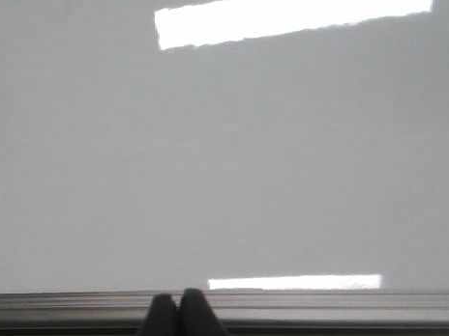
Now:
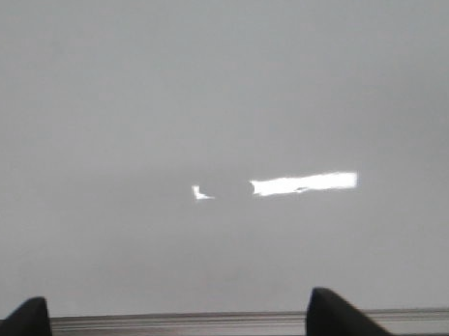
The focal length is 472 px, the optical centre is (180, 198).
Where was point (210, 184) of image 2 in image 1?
[223, 140]
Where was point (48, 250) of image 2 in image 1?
[35, 212]
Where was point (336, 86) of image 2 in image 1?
[363, 37]
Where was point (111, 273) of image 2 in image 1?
[104, 240]
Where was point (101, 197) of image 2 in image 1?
[99, 154]
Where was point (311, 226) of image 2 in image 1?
[339, 187]
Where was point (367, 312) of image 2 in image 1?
[413, 293]
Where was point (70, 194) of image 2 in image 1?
[65, 150]
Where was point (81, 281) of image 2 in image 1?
[68, 248]
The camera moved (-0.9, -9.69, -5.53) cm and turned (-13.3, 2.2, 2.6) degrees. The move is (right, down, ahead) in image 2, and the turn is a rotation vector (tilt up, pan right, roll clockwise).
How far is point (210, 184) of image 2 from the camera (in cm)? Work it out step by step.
In image 1: (223, 140)
Lens distortion: small
Without the rotation = (223, 140) rotated by (13.3, -2.2, -2.6) degrees = (201, 22)
Shift in y = 22 - 184 = -162 px
Pixels from centre = 22 - 198 = -176 px
Depth = (focal length × move down - pixels from centre × move ahead) / shift = (472 × (-9.69) - (-176) × (-5.53)) / (-162) = (-4573.68 - 973.28) / (-162) = -5546.96 / (-162) = 34.2 cm
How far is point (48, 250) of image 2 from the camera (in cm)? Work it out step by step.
In image 1: (35, 212)
Lens distortion: small
Without the rotation = (35, 212) rotated by (13.3, -2.2, -2.6) degrees = (10, 108)
Shift in y = 108 - 250 = -142 px
Pixels from centre = 108 - 198 = -90 px
Depth = (focal length × move down - pixels from centre × move ahead) / shift = (472 × (-9.69) - (-90) × (-5.53)) / (-142) = (-4573.68 - 497.7) / (-142) = -5071.38 / (-142) = 35.7 cm
